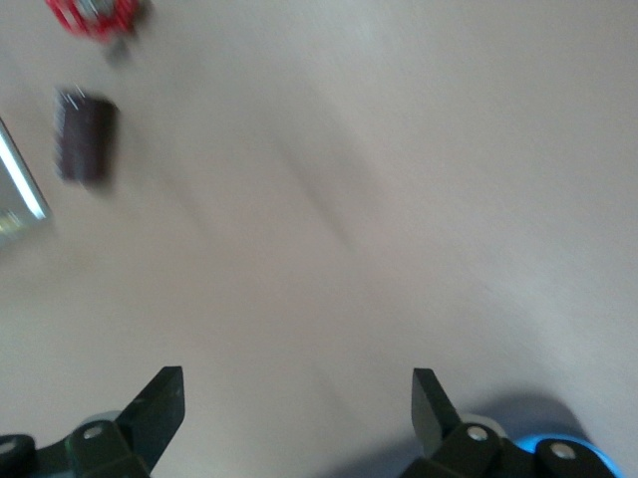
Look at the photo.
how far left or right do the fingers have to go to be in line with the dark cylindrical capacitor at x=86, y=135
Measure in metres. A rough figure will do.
I'd say 0.15 metres left.
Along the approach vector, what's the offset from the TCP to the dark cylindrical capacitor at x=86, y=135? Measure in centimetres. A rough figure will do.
Close to 11 centimetres.
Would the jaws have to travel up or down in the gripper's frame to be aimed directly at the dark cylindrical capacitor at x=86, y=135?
It's up in the gripper's frame.
